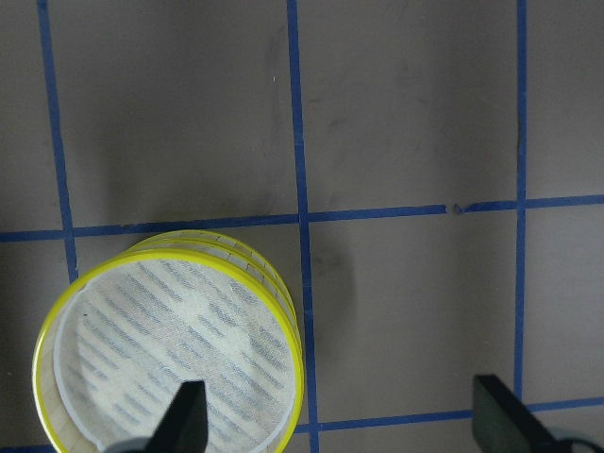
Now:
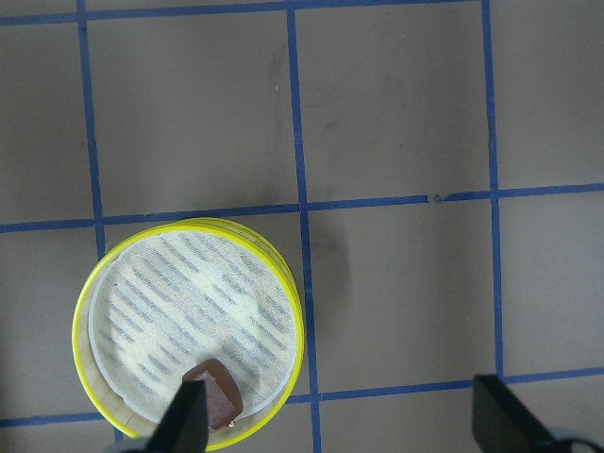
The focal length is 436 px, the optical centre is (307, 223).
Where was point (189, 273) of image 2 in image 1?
[170, 302]
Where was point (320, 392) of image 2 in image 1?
[320, 421]
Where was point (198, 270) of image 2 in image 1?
[181, 299]
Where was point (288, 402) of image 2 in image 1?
hidden
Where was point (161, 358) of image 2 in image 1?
[140, 398]
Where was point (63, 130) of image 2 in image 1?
[23, 127]
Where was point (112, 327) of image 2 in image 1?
[82, 363]
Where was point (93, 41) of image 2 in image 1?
[56, 20]
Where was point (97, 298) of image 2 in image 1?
[63, 332]
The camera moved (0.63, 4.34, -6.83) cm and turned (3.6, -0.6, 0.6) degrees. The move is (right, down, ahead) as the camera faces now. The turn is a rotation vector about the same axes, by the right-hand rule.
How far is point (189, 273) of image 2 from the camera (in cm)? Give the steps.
Same point in image 1: (170, 302)
Lens distortion: small
Without the rotation = (170, 302) rotated by (-3.6, 0.6, -0.6) degrees = (174, 332)
Parallax in y = 332 − 273 = 59 px
Pixels from centre = 332 − 223 = 109 px
Depth = (focal length × move down − pixels from centre × move ahead) ÷ parallax = (436 × 4.34 − 109 × (-6.83)) ÷ 59 = (1892.24 − (-744.47)) ÷ 59 = 2636.71 ÷ 59 = 44.7 cm
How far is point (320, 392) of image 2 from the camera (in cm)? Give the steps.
Same point in image 1: (320, 421)
Lens distortion: small
Without the rotation = (320, 421) rotated by (-3.6, 0.6, -0.6) degrees = (327, 455)
Parallax in y = 455 − 392 = 63 px
Pixels from centre = 455 − 223 = 232 px
Depth = (focal length × move down − pixels from centre × move ahead) ÷ parallax = (436 × 4.34 − 232 × (-6.83)) ÷ 63 = (1892.24 − (-1584.56)) ÷ 63 = 3476.8 ÷ 63 = 55.2 cm
